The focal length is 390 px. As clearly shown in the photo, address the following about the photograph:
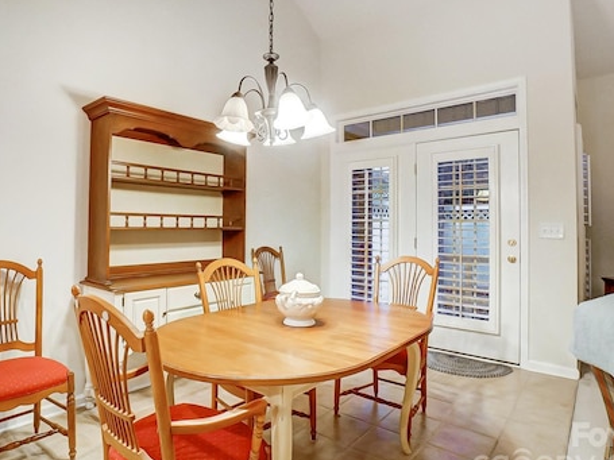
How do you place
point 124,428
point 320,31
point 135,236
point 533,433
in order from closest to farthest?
point 124,428 → point 533,433 → point 135,236 → point 320,31

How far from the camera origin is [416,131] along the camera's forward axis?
13.0 ft

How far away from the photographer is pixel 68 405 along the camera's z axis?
1934mm

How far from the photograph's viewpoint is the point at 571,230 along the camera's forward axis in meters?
3.23

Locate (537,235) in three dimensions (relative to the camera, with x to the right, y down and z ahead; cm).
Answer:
(188, 4, 339)

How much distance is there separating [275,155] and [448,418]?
108 inches

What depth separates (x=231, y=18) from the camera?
12.0 ft

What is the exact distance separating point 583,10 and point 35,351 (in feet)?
16.9

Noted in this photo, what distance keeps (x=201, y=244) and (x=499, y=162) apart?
2711mm

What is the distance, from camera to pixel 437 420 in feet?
8.22

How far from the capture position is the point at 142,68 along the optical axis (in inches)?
114

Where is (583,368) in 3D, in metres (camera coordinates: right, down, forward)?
(2.24, 1.13, 3.44)

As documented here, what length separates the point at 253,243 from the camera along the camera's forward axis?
12.5 feet

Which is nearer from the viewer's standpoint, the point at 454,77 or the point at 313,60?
the point at 454,77

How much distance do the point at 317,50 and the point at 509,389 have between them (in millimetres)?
3951

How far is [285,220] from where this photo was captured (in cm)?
420

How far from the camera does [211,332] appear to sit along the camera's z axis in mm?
1674

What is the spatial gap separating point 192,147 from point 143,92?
0.55 meters

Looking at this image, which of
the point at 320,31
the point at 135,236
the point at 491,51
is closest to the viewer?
the point at 135,236

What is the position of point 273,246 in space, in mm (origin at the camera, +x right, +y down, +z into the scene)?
(-361, 161, 4052)

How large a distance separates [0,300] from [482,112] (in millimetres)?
3977

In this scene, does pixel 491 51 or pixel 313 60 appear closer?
pixel 491 51
